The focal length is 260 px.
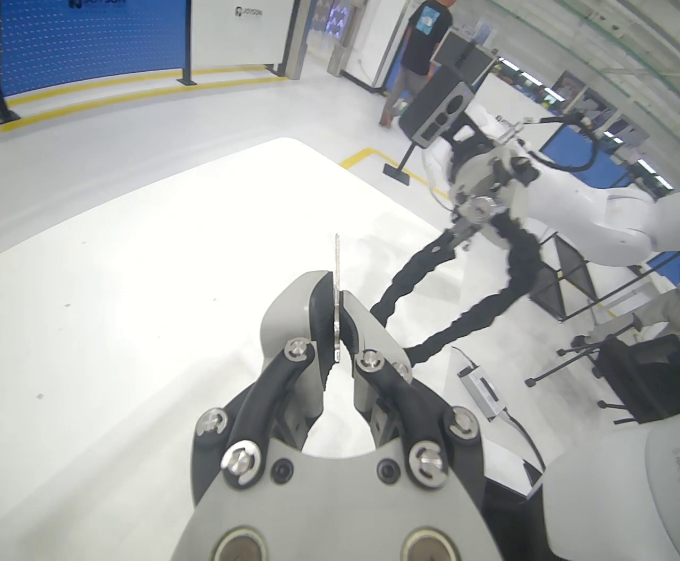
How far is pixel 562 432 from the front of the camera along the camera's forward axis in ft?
4.57

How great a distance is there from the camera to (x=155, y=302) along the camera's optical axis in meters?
0.32

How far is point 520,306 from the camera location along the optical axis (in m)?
1.93

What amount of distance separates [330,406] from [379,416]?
259 millimetres

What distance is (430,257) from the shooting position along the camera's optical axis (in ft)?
0.78

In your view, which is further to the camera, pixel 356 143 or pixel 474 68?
pixel 356 143

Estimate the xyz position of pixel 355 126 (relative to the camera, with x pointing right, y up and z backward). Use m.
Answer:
(0.234, 1.927, -2.899)

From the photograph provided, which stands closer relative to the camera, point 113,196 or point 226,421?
point 226,421

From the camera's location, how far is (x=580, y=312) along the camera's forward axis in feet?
6.62

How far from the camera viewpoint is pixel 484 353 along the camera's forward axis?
1529mm

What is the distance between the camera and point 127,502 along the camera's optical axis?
0.20 m

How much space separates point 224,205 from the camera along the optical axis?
0.46 meters

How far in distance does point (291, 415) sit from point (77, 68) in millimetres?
2833

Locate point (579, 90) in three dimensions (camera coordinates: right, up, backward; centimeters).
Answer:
(371.2, 307.2, -341.8)

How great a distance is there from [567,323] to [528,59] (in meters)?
4.38

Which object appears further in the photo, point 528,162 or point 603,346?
point 603,346

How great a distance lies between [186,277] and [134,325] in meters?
0.09
